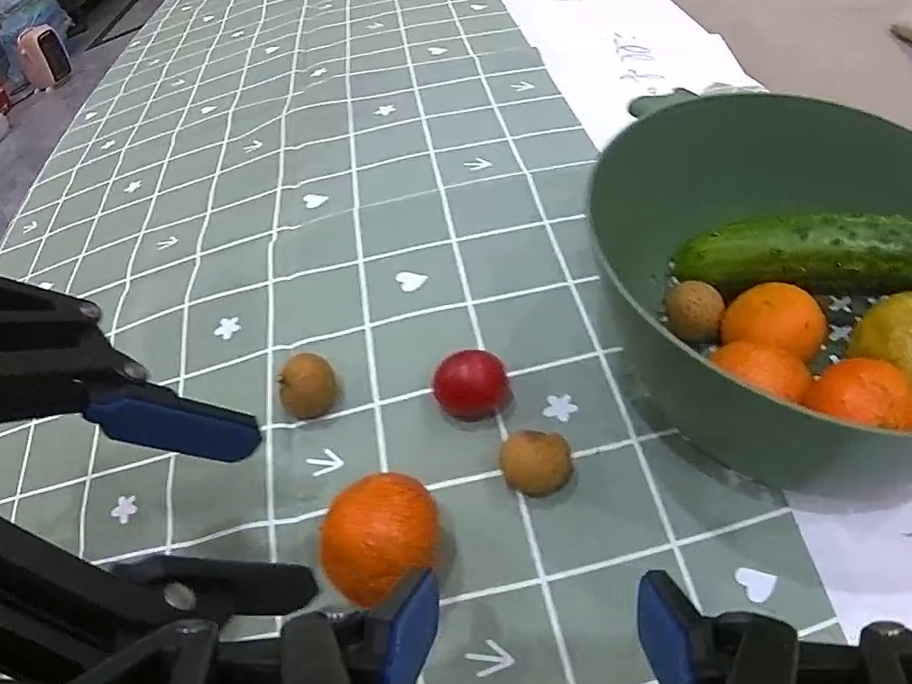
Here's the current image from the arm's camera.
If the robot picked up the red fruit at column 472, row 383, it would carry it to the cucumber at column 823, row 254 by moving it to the right in the frame.
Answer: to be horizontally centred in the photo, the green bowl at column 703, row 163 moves left.
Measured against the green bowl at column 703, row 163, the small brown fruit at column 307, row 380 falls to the left in the image.
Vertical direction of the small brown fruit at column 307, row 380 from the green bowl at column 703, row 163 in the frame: down
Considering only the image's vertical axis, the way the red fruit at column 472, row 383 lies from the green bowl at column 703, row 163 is down.
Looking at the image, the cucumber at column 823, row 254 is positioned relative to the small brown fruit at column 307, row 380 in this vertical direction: up.
